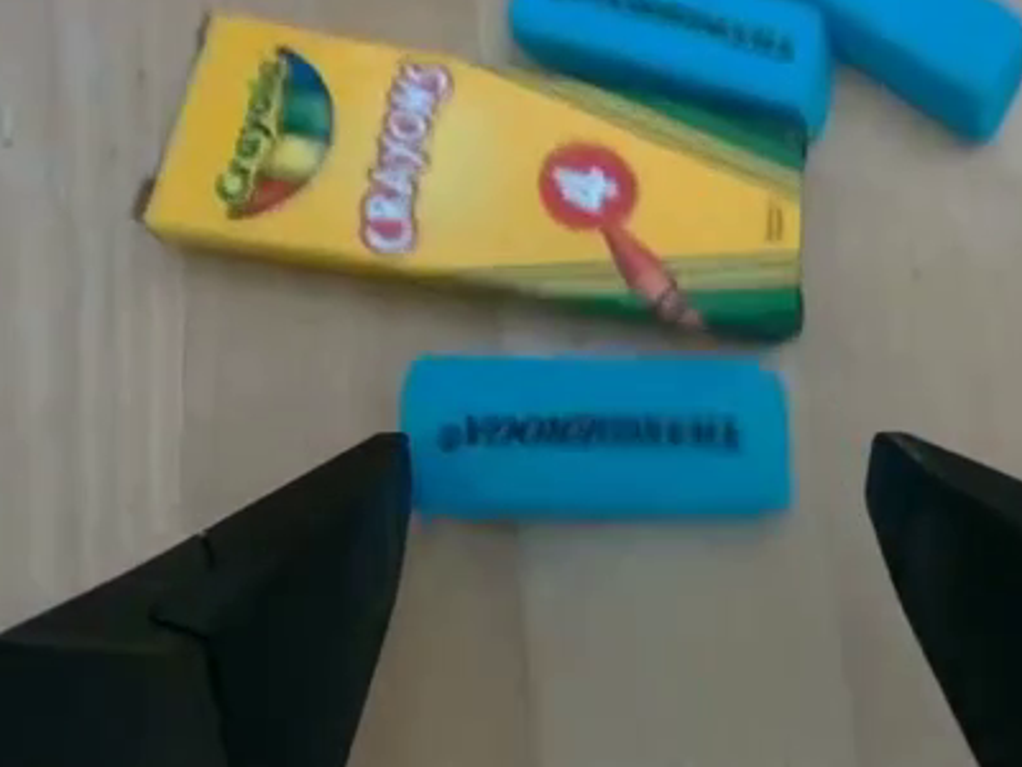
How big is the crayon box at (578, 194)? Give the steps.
Physical size ~ 9.6 cm
Edge pixels: (177, 124), (801, 234)
Size in the image = sqrt((801 - 177)**2 + (234 - 124)**2) = 634 px
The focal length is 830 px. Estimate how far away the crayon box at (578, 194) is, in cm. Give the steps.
Depth = focal length * physical size / size in the image = 830 * 9.6 / 634 = 12.6 cm
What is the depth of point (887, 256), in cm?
14.3
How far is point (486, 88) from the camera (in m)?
0.130
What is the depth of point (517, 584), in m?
0.119
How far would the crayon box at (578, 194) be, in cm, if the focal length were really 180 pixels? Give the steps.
Depth = focal length * physical size / size in the image = 180 * 9.6 / 634 = 2.7 cm
